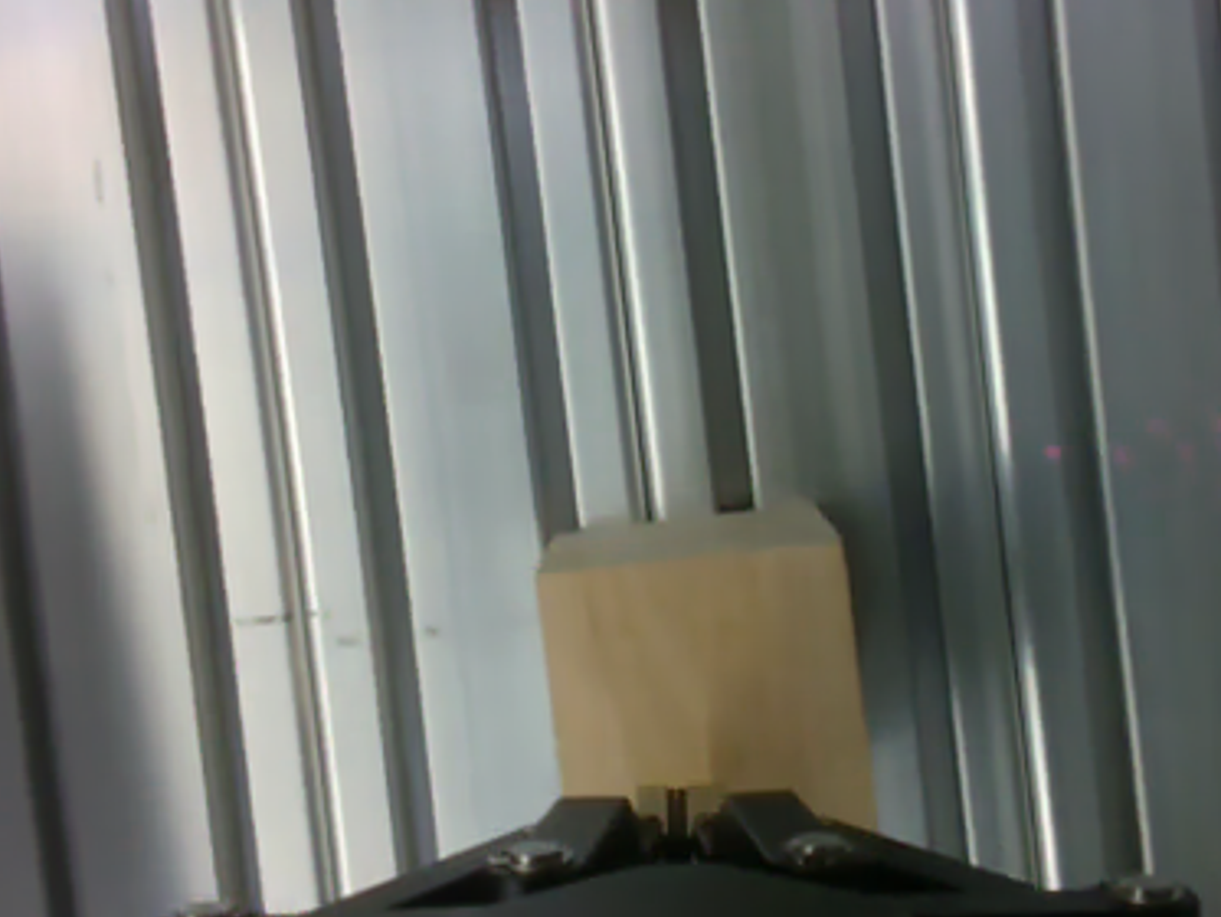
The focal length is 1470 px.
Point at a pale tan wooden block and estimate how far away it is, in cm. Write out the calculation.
Pixel: (698, 614)
Endpoints: (555, 697), (857, 661)
Span in the image = √((857 − 555)² + (697 − 661)²) = 304 px
True span ≈ 5.6 cm
Depth = focal length × true span / span in the image = 1470 × 5.6 / 304 = 27.1 cm
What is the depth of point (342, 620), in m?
0.332
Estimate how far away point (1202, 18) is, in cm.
32.9
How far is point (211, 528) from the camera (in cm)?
33.1
